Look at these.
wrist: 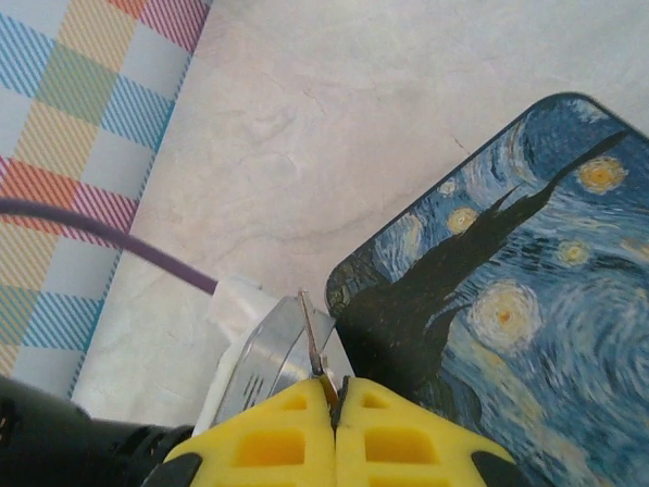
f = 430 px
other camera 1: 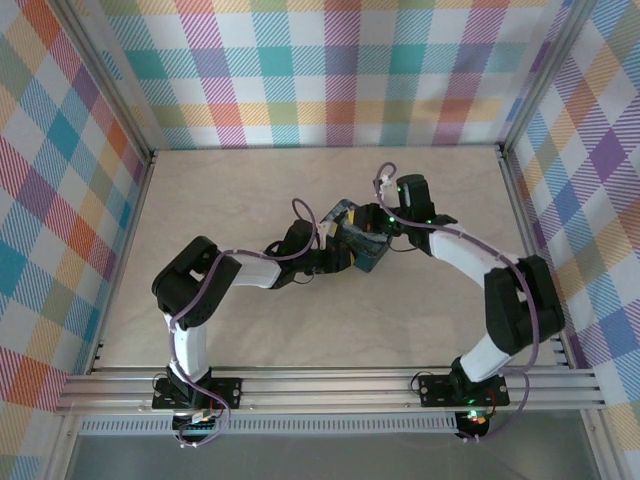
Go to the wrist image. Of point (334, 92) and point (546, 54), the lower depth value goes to point (546, 54).
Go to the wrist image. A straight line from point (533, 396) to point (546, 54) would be 20.2 cm long.
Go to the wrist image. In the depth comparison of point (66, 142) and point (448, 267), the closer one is point (448, 267).
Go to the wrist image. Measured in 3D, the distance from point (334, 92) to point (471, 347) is 28.3 cm.
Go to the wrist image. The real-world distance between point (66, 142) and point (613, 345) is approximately 70.6 cm.
